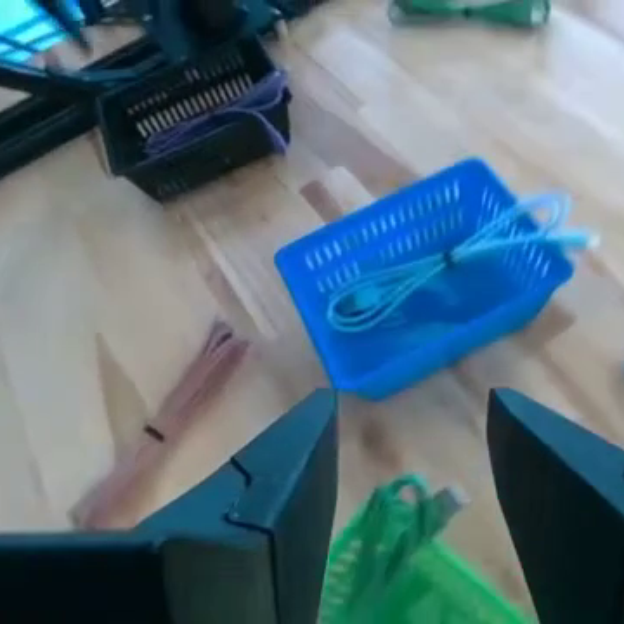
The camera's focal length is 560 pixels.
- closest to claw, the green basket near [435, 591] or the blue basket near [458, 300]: The green basket.
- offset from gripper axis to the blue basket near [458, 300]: 2.0 inches right, 2.9 inches down.
